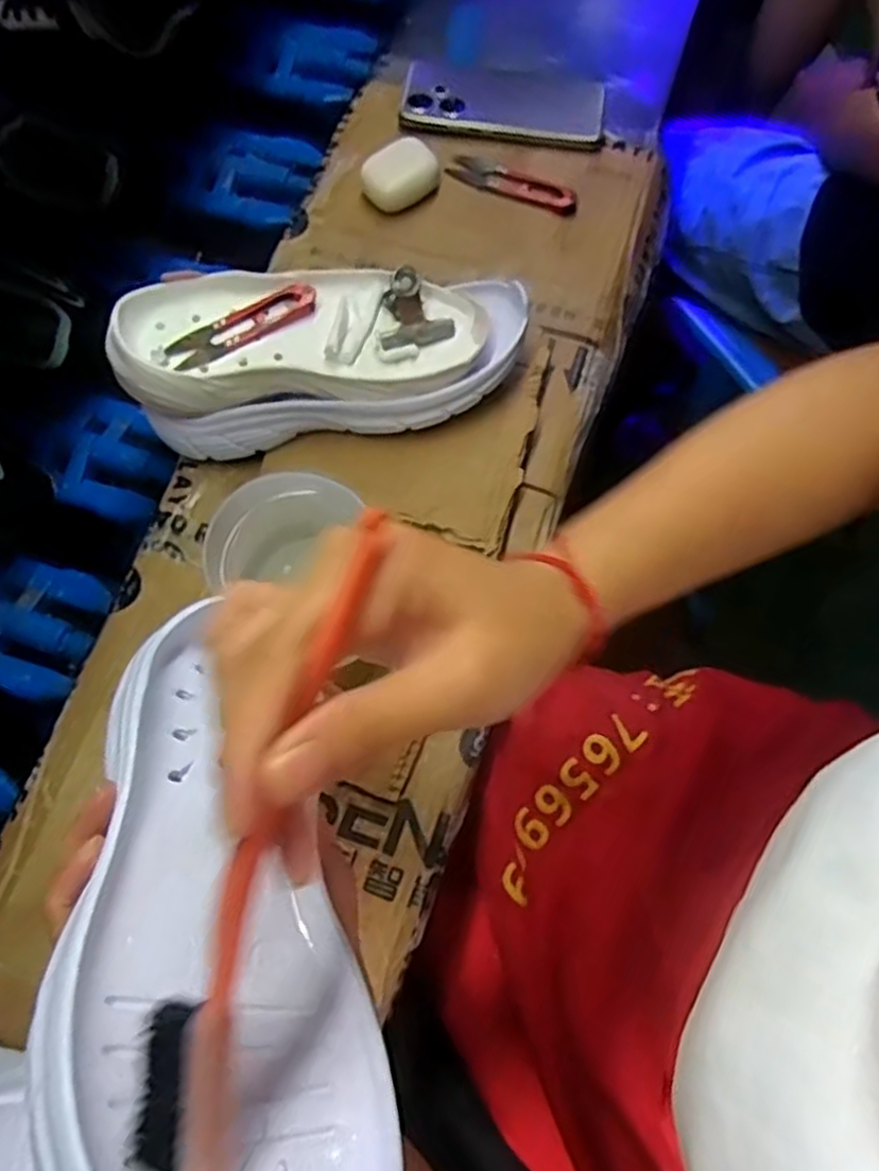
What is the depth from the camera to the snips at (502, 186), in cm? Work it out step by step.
Edges: (448, 163), (576, 208)
Real size across the line of sight: about 10.6 cm
Size in the image = sqrt((576 - 448)^2 + (208 - 163)^2) = 136 px
Focal length: about 760 px
Distance from the camera = focal length * real size / size in the image = 760 * 10.6 / 136 = 59.2 cm
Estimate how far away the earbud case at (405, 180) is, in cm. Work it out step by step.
Edges: (363, 195), (436, 155)
Real size across the line of sight: about 6.3 cm
Size in the image = sqrt((436 - 363)^2 + (195 - 155)^2) = 83 px
Distance from the camera = focal length * real size / size in the image = 760 * 6.3 / 83 = 57.7 cm
